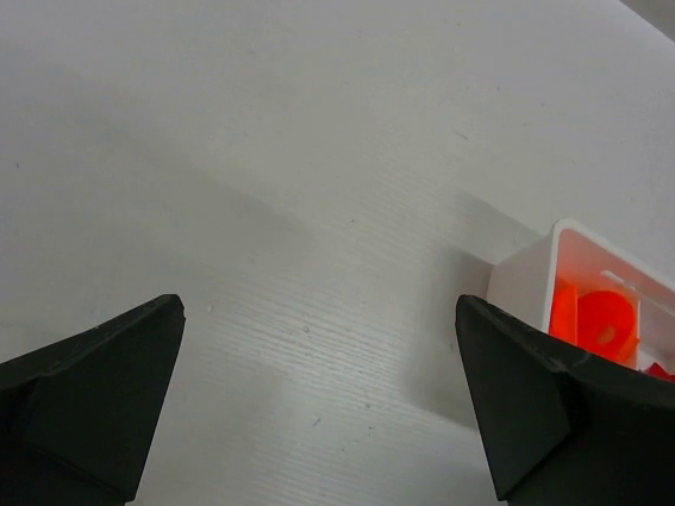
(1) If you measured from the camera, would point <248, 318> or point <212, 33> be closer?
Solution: point <248, 318>
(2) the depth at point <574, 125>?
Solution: 37.3 centimeters
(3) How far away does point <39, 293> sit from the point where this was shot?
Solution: 19.3 centimeters
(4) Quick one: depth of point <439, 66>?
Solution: 32.9 centimeters
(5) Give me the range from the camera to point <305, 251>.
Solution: 24.6 centimeters
